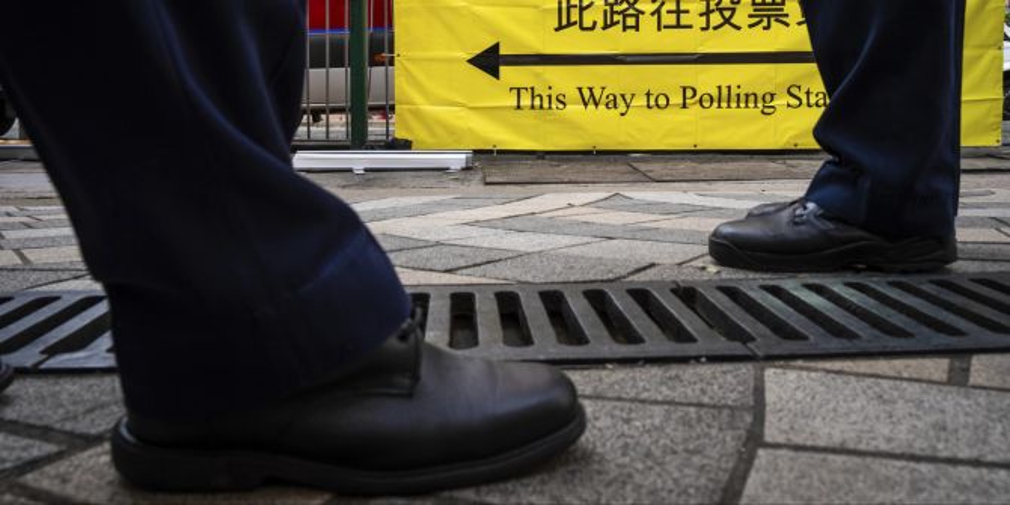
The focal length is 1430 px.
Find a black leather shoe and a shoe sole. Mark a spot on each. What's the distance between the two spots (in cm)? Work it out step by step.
Black leather shoe: at (370, 427), depth ≈ 88.6 cm
Shoe sole: at (315, 474), depth ≈ 89.1 cm
Offset in the image plane ≈ 4.5 cm
Depth offset = 89.1 − 88.6 = 0.5 cm
Total distance = √(offset in the image plane² + depth offset²) = √(4.5² + 0.5²) = 4.5 cm
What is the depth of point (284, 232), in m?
0.867
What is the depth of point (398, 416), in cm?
89.3
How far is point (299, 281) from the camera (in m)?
0.863
